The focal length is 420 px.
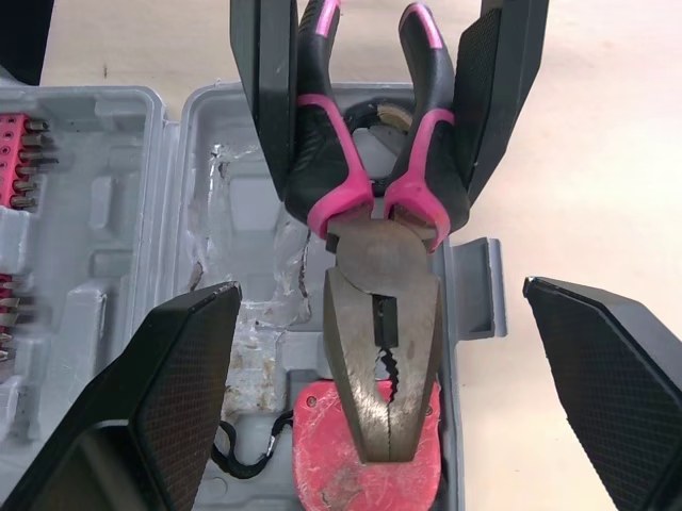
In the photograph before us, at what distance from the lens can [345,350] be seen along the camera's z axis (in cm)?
8.6

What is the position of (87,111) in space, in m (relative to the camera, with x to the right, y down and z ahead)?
(-0.123, -0.071, 0.203)

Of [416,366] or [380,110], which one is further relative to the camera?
[380,110]

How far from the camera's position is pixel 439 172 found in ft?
0.358

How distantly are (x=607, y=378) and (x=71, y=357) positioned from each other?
0.633 ft

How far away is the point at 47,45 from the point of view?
0.747ft

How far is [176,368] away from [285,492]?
132mm

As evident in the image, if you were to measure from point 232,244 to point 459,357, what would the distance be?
4.58 inches

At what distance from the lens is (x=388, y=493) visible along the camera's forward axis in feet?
0.524

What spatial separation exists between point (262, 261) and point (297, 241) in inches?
0.73

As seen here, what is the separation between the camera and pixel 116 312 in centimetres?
18.4

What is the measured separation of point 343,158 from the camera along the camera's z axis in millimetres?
108

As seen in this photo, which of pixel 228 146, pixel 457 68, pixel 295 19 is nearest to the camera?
pixel 295 19

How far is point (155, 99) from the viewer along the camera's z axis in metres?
0.194

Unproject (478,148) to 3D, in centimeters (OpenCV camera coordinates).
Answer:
(3.6, -2.9, 11.0)

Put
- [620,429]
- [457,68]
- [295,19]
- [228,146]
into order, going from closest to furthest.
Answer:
[620,429] → [295,19] → [457,68] → [228,146]

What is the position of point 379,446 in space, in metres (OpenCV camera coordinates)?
(0.007, 0.037, 0.081)

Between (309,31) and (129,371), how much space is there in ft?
0.371

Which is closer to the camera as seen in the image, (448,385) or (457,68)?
(457,68)

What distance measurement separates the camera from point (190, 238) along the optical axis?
0.629 feet

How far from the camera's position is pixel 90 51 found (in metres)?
0.228

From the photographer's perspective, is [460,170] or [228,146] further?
[228,146]
